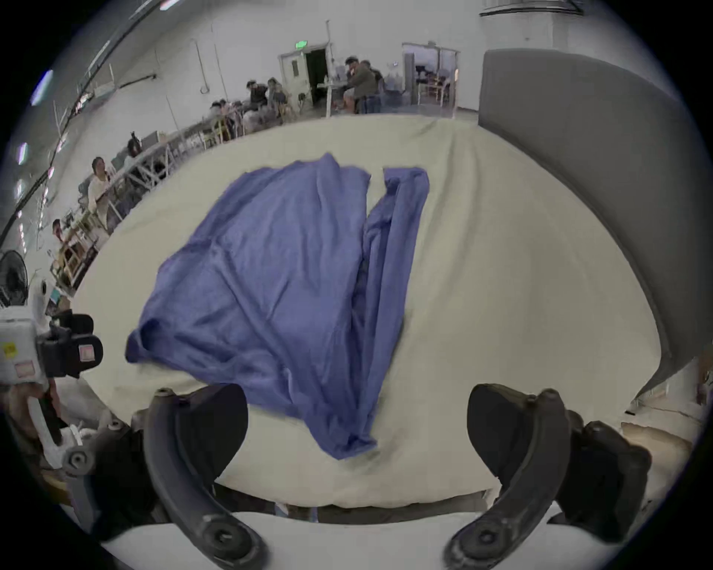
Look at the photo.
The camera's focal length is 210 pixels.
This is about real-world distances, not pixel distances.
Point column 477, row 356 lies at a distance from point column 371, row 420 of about 12cm.
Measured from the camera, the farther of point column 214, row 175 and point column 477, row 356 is point column 214, row 175.
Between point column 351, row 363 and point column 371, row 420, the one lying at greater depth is point column 351, row 363.
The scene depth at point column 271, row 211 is 35cm.
